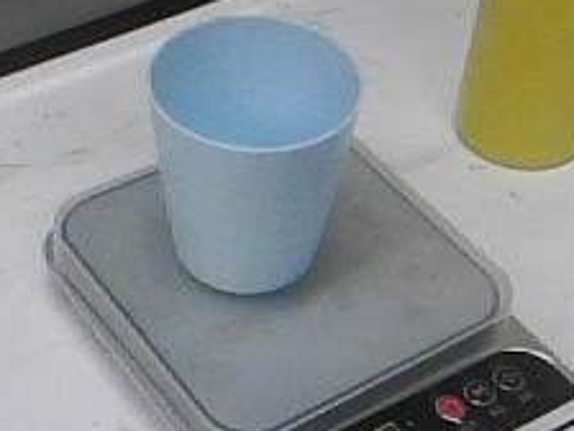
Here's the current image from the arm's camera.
### The cup located at (x=254, y=96): how wide (m)?
approximately 0.063 metres

### Tell me the distance from the camera to the cup located at (x=254, y=96). In m, please.
approximately 0.465 metres

### What is the maximum extent of the cup located at (x=254, y=96) (m)?
approximately 0.101 metres

